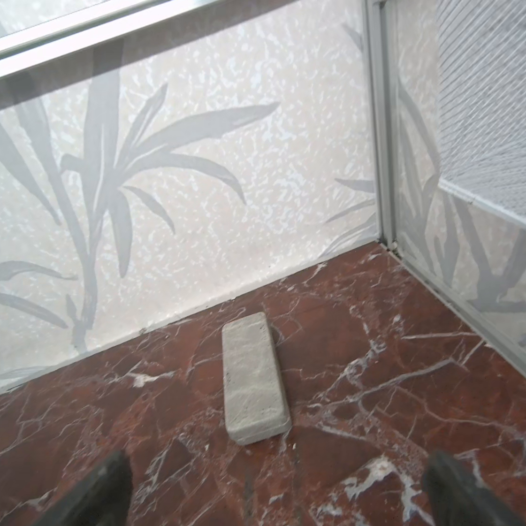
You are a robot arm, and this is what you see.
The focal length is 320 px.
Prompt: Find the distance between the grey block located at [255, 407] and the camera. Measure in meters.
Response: Depth: 0.343 m.

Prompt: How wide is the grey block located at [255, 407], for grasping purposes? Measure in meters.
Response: That'd be about 0.068 m.

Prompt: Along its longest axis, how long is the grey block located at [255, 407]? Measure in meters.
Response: Roughly 0.157 m at its longest.

